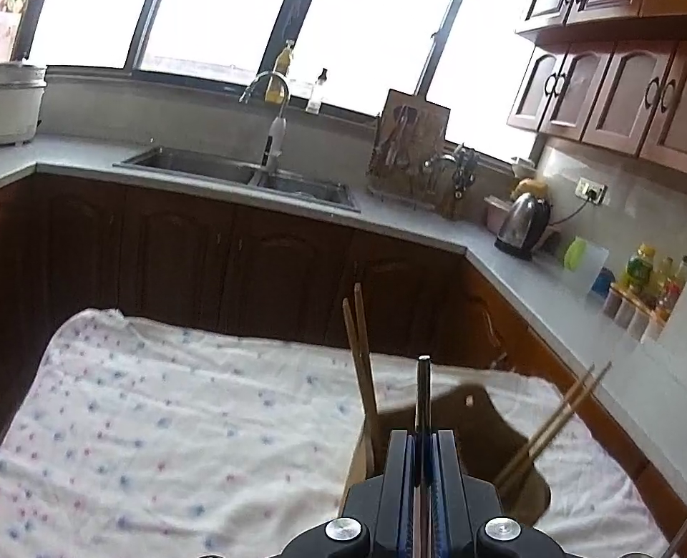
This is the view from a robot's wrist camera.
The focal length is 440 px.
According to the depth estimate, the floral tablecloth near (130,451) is 0.39 m from the camera.
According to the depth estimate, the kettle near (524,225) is 1.41 m from the camera.
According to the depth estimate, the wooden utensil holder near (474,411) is 0.32 m from the camera.
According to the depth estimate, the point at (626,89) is 1.09 m from the camera.
